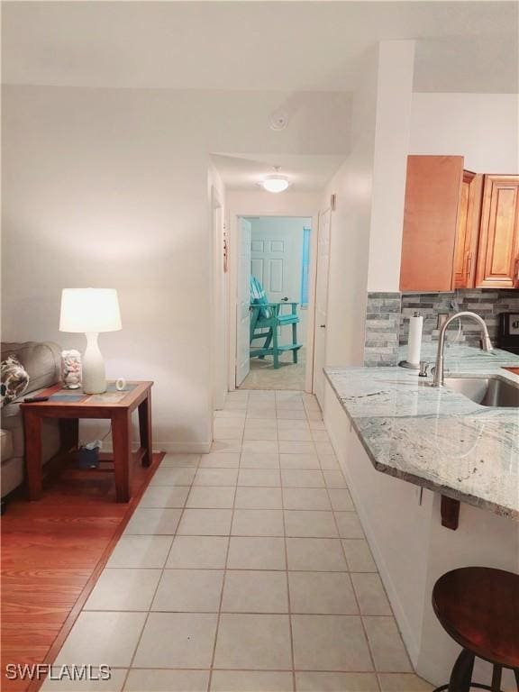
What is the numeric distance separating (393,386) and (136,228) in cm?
203

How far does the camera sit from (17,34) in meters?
2.27

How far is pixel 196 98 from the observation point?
2.88 m

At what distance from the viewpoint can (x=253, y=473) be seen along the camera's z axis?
2.95 meters

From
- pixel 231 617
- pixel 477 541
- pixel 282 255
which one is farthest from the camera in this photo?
pixel 282 255

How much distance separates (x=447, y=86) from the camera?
2.65 m

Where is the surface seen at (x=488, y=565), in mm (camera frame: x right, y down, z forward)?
(724, 693, 1370)

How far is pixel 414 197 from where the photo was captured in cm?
234

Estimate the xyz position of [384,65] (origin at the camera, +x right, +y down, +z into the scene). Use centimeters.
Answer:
(64, -144, 222)

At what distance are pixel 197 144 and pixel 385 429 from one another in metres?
2.35

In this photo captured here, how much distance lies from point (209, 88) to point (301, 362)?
4235mm

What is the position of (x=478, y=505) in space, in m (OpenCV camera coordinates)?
(0.53, 0.38, 1.04)

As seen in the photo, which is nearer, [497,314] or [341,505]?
[341,505]

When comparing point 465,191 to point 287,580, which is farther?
point 465,191

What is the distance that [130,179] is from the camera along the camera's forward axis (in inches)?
116

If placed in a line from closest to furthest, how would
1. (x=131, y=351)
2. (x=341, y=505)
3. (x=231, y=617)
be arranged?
1. (x=231, y=617)
2. (x=341, y=505)
3. (x=131, y=351)

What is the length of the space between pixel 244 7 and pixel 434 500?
2.21 meters

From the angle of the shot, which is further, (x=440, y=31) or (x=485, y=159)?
(x=485, y=159)

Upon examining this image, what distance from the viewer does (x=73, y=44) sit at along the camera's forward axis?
2.37 m

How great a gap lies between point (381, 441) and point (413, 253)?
138cm

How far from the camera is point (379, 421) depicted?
1554mm

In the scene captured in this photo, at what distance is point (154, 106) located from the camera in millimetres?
2881

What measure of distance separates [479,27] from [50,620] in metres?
3.23
